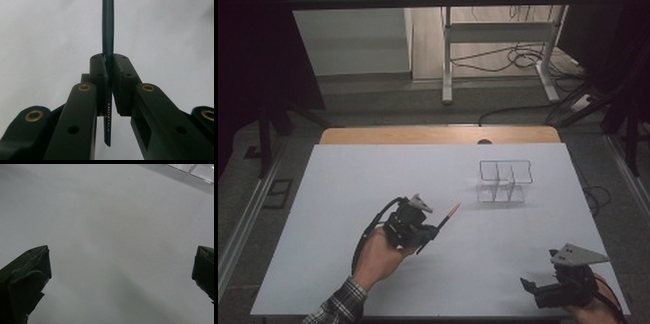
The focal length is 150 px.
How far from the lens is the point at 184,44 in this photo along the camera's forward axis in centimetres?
23.1

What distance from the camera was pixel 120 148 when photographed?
6.77 inches

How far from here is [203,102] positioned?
0.211 m

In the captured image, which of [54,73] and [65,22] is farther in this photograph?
[65,22]

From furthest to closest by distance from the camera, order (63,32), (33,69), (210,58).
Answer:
(210,58), (63,32), (33,69)

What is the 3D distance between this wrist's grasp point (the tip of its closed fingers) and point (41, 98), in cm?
10.0

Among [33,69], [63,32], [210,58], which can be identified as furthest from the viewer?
[210,58]

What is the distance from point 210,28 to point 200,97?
0.123m

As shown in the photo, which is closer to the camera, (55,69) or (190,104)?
(55,69)

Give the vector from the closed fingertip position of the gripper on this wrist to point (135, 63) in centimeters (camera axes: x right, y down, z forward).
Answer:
(4.0, -1.8, 9.6)

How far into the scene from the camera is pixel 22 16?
0.614 feet

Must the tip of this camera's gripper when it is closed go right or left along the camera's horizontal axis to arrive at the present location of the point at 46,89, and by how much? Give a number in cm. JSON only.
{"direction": "left", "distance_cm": 7.2}

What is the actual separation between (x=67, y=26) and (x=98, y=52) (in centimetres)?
5.6

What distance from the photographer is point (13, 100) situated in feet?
0.525

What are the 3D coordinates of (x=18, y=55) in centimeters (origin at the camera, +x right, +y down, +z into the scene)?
(-11.0, -3.1, 17.4)

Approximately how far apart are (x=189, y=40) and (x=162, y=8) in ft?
0.225

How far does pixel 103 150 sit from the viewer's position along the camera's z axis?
16.8cm

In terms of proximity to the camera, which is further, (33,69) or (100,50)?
(100,50)

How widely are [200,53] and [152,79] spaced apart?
9.6cm

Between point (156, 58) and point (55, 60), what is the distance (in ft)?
0.458

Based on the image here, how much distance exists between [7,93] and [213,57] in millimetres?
296

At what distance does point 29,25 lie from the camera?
0.186 meters

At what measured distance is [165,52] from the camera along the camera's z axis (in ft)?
0.720

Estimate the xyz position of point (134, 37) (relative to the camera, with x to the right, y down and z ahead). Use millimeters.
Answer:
(39, -63, 215)

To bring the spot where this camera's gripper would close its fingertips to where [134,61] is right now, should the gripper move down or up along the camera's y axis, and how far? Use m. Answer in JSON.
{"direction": "up", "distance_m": 0.021}

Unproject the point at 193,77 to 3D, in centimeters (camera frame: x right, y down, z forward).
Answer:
(12.6, -0.4, 21.9)

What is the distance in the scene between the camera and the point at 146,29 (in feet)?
0.729
